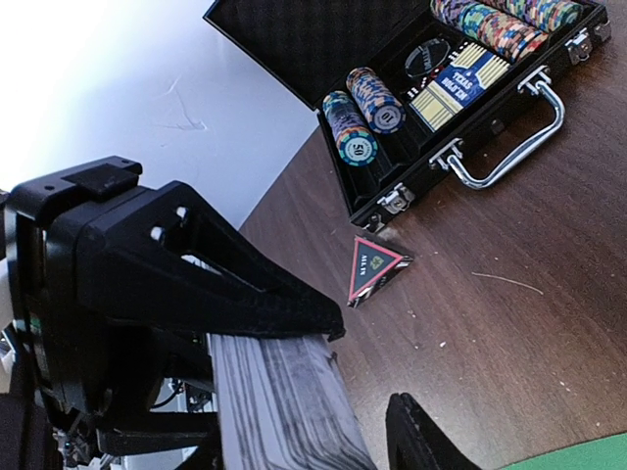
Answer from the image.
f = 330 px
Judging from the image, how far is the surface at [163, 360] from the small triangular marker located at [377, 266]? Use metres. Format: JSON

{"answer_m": 0.192}

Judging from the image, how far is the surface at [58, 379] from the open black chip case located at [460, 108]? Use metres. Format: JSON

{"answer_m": 0.302}

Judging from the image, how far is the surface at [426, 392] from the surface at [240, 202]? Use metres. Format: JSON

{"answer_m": 0.470}

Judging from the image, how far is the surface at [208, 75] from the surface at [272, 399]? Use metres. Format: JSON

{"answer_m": 0.494}

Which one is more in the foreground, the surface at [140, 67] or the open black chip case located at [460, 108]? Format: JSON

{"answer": "open black chip case located at [460, 108]"}

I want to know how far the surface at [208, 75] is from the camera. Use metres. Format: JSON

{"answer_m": 0.450}

